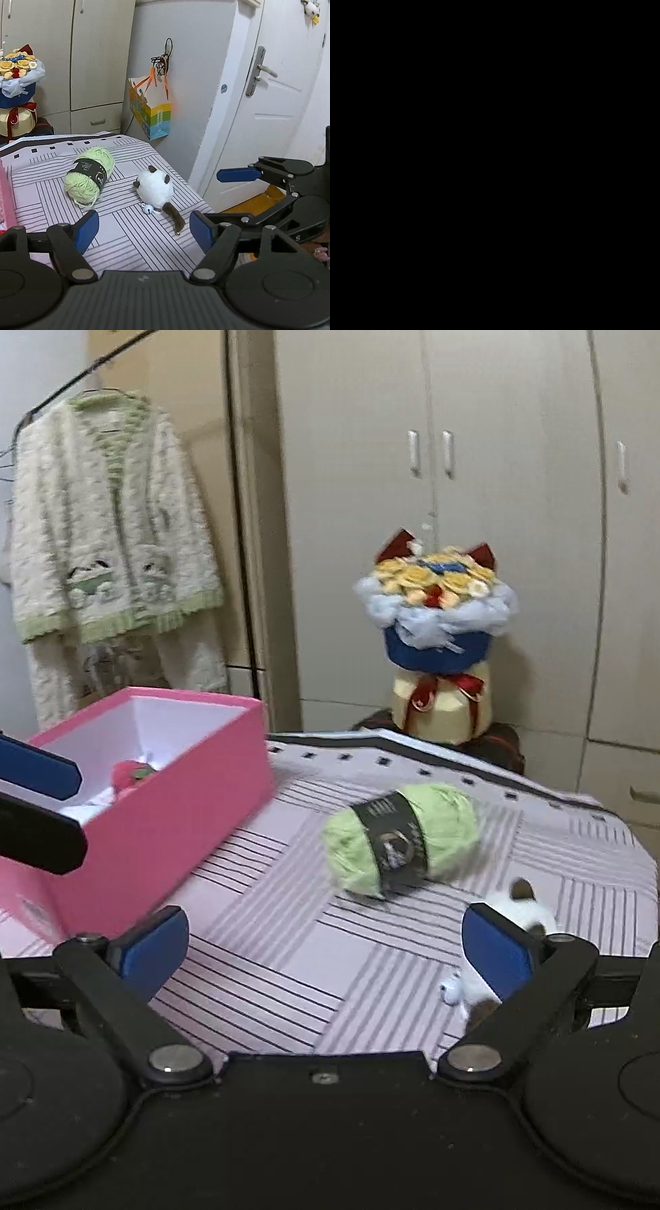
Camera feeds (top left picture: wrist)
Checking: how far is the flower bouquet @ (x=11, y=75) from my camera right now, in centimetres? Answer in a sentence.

The range from the camera to the flower bouquet @ (x=11, y=75) is 57.2 centimetres.

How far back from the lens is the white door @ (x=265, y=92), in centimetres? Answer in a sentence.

The distance between the lens and the white door @ (x=265, y=92) is 78.3 centimetres.

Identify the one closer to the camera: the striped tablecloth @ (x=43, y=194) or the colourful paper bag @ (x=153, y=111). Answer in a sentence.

When the striped tablecloth @ (x=43, y=194) and the colourful paper bag @ (x=153, y=111) are compared by distance to the camera, the closer is the striped tablecloth.

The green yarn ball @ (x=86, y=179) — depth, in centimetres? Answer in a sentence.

The green yarn ball @ (x=86, y=179) lies at roughly 36.7 centimetres from the camera.

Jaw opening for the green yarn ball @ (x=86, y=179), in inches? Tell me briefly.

Width-wise, the green yarn ball @ (x=86, y=179) comes in at 2.7 inches.

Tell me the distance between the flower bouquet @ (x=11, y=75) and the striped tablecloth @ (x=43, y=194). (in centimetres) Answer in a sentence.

The distance from the flower bouquet @ (x=11, y=75) to the striped tablecloth @ (x=43, y=194) is 48.5 centimetres.

